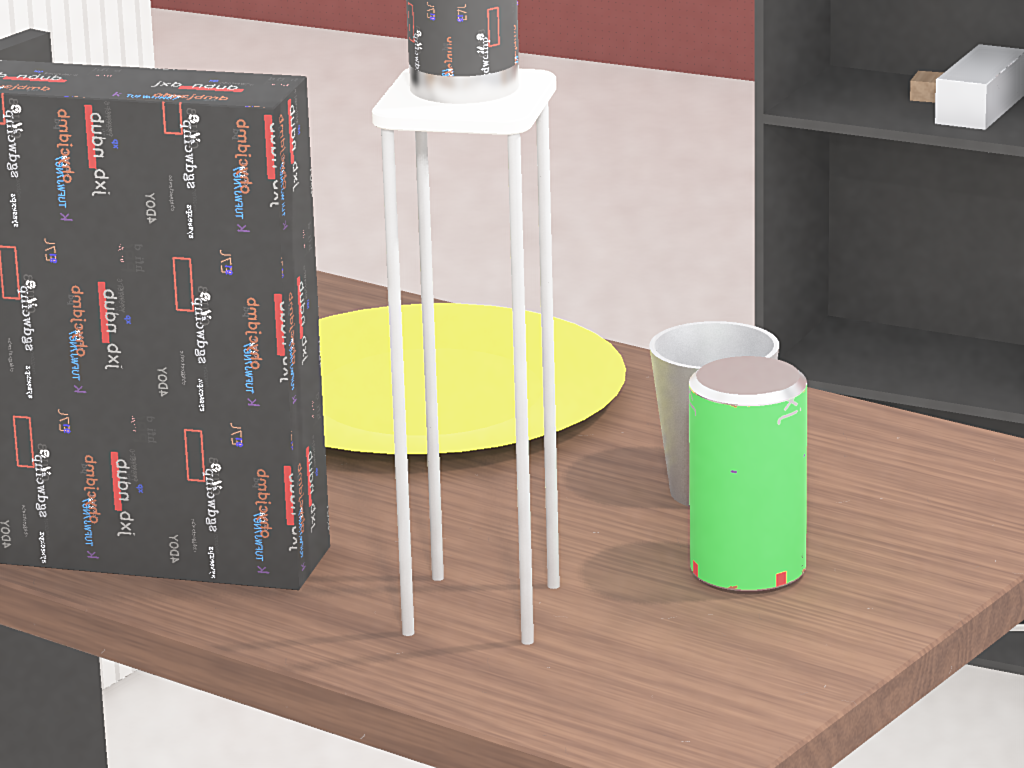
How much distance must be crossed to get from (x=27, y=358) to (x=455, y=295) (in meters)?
2.53

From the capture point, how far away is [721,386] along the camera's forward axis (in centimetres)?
197.3

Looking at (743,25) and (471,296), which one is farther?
(743,25)

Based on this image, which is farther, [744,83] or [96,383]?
[744,83]

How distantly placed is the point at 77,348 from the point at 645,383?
447mm

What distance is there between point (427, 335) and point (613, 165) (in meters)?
3.04

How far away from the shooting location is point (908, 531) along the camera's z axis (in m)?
2.08

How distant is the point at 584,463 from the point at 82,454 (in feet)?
1.08

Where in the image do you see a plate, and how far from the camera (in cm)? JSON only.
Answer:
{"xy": [459, 377], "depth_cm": 230.9}

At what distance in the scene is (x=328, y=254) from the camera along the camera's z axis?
468.7cm

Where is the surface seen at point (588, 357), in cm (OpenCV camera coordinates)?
(5.0, -1.7, 231.2)

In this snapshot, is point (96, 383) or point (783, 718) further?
point (96, 383)

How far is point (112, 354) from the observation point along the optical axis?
6.558ft

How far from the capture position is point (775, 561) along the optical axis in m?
2.00

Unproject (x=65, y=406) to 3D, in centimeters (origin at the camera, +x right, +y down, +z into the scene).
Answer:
(-25.4, 1.3, 201.9)

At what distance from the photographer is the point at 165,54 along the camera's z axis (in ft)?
18.20

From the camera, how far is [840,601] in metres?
2.00

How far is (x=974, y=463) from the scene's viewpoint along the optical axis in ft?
7.12
